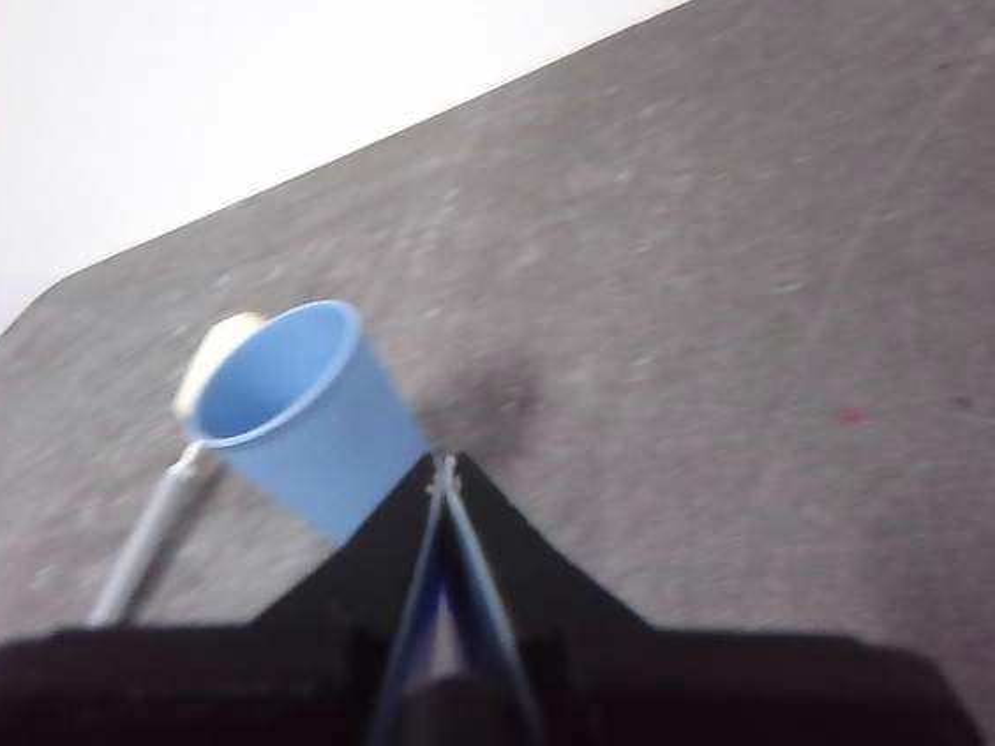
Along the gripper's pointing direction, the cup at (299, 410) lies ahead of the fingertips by 14.5 centimeters.
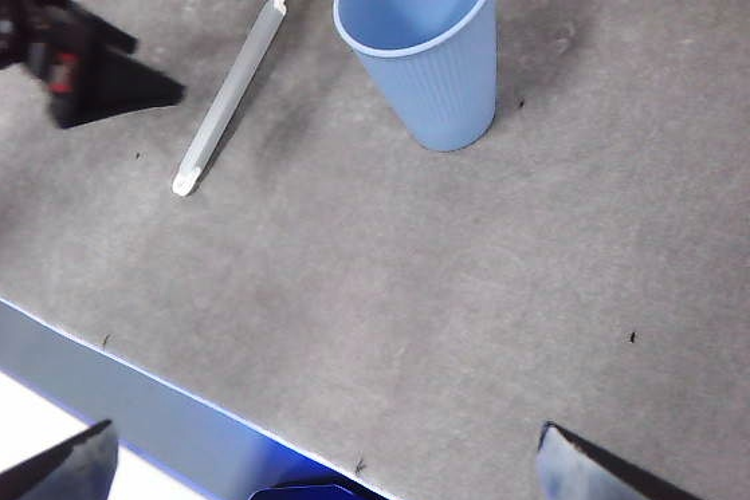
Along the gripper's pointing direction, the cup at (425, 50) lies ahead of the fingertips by 20.3 centimeters.
